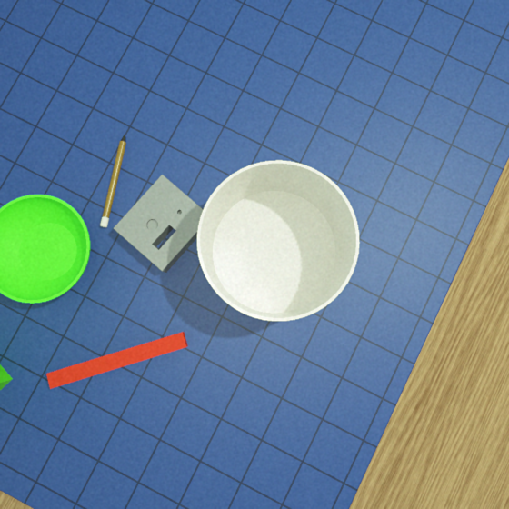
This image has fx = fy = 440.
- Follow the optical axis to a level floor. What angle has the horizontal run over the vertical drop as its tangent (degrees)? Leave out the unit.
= 6
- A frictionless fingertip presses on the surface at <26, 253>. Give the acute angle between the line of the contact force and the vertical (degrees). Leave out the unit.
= 0
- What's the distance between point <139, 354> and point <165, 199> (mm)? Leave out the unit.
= 195
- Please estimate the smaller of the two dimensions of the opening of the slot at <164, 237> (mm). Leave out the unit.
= 12
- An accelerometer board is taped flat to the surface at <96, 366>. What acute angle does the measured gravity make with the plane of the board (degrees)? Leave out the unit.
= 90
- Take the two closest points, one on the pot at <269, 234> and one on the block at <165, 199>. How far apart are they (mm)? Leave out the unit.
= 7
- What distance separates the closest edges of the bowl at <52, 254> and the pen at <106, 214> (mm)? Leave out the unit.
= 23
